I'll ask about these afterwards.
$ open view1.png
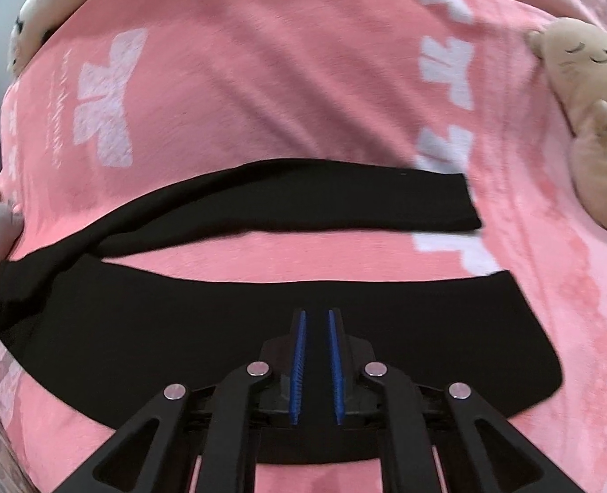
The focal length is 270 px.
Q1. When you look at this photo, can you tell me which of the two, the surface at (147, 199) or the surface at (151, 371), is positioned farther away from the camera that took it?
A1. The surface at (147, 199)

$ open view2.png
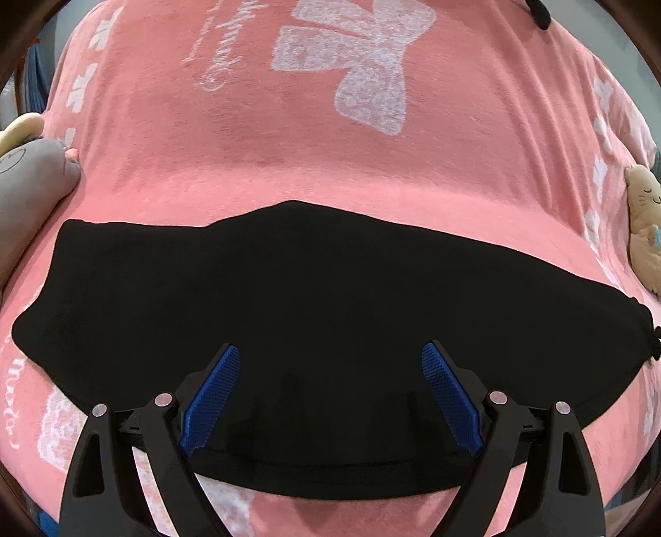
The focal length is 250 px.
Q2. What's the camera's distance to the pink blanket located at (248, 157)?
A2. Approximately 32.5 cm

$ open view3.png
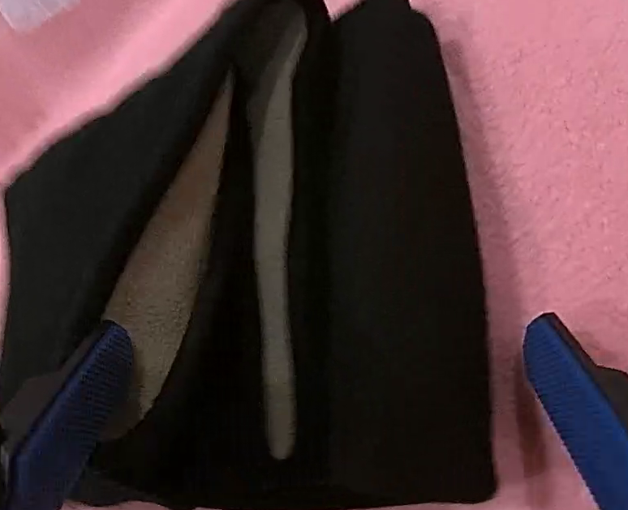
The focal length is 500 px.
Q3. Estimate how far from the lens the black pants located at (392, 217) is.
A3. Approximately 13.3 cm

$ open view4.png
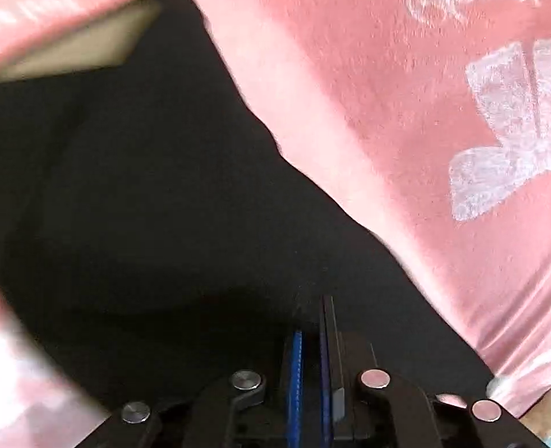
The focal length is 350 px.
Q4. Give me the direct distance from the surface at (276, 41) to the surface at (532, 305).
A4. Approximately 60.5 cm

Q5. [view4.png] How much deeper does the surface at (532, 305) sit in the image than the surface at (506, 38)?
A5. Approximately 21.3 cm

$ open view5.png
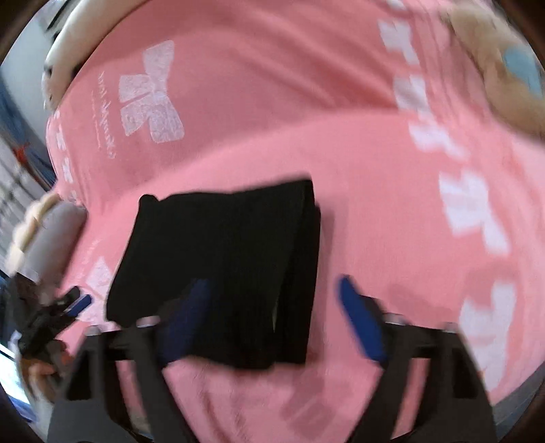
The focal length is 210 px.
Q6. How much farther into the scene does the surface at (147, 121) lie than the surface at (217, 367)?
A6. Approximately 25.6 cm

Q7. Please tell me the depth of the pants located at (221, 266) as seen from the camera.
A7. Approximately 18.6 cm

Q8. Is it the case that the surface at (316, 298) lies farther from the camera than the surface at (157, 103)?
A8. No

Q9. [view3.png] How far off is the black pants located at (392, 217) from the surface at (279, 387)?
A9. Approximately 5.6 cm

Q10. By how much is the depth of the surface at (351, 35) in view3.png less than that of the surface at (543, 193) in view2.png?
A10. 16.7 cm

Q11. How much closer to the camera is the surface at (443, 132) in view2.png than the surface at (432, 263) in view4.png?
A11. 16.7 cm

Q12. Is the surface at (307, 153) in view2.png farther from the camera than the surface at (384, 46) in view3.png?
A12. Yes

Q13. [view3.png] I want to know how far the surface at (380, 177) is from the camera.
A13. Approximately 13.8 cm

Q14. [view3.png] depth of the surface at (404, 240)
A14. Approximately 13.2 cm

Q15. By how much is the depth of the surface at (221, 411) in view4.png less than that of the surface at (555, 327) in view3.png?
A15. 3.8 cm

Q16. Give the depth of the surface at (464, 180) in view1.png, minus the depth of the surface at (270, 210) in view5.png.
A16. 10.5 cm

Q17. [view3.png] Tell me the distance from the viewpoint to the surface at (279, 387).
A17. Approximately 13.6 cm

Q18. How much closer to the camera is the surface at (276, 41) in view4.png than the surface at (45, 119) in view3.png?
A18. 18.7 cm

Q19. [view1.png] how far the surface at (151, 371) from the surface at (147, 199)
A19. Approximately 23.3 cm

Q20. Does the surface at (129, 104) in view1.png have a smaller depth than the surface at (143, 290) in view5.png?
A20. No

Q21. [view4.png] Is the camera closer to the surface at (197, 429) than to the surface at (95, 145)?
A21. Yes

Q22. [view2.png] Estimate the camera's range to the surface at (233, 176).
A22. Approximately 32.7 cm

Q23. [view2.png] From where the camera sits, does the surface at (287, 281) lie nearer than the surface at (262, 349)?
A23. No

